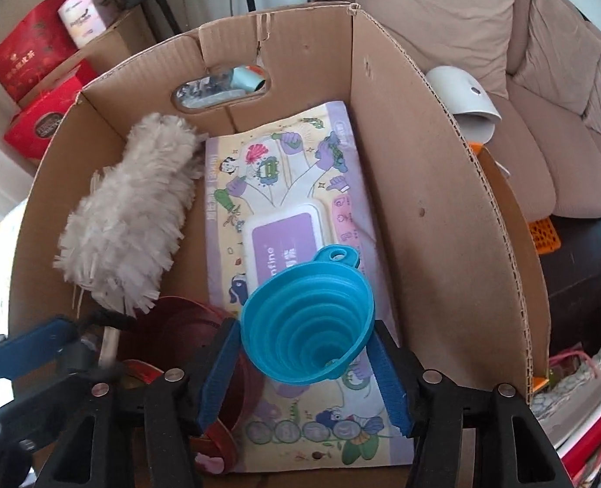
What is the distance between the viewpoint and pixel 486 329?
3.16 inches

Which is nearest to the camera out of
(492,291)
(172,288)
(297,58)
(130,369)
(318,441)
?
(492,291)

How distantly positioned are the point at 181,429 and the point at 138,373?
4.52 inches

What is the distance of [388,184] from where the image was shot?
175mm

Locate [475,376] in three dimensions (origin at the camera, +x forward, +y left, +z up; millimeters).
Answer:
(85, -74, -55)

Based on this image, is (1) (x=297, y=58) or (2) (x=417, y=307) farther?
(1) (x=297, y=58)

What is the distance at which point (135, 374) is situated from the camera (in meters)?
0.134

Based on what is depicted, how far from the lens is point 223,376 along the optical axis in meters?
0.084

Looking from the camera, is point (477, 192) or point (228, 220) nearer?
point (477, 192)

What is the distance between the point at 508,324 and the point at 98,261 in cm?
21.6

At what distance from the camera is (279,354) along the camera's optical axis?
122 millimetres

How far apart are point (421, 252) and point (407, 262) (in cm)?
2.1

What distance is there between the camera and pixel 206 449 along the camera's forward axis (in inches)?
5.00

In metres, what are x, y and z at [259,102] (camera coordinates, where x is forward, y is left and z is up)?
(0.227, 0.039, 0.134)

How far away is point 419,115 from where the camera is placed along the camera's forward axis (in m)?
0.110

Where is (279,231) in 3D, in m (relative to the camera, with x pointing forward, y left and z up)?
(0.197, 0.015, 0.009)

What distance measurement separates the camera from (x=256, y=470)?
153 mm

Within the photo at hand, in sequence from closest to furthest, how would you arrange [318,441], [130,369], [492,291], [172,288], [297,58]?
1. [492,291]
2. [130,369]
3. [318,441]
4. [297,58]
5. [172,288]

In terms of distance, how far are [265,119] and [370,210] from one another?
141mm

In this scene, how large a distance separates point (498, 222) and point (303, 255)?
13.2cm

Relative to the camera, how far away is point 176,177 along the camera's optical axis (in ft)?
0.693

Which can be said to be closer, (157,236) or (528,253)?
(157,236)

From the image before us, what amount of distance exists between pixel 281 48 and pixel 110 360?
273 millimetres
